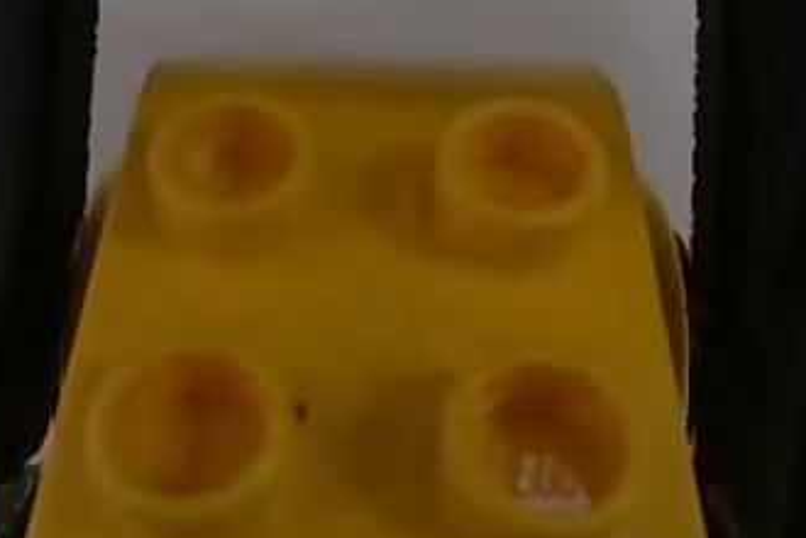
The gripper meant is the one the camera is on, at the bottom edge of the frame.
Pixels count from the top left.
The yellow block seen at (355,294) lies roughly 1.8 in from the fingertips.
